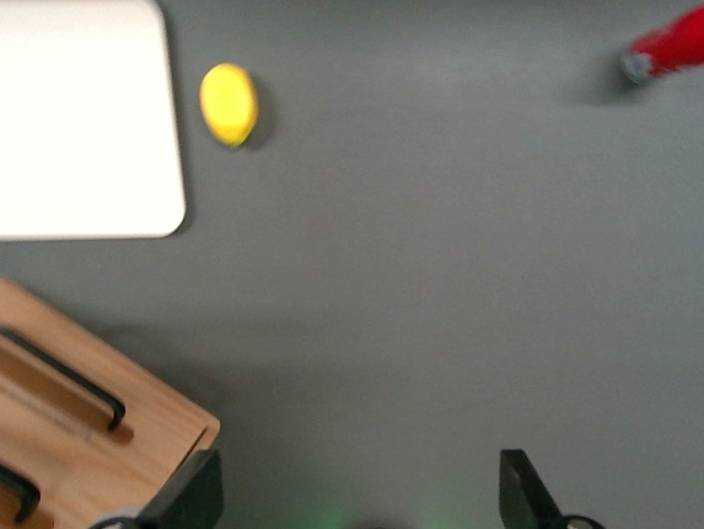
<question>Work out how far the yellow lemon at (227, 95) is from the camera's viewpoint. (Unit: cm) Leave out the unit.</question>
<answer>51.8</answer>
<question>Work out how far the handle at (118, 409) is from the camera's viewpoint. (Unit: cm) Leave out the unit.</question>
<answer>51.4</answer>
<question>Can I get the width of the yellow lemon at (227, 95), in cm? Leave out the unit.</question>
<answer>6.2</answer>
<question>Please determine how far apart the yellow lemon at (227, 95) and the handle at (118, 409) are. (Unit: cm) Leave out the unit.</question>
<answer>36.4</answer>
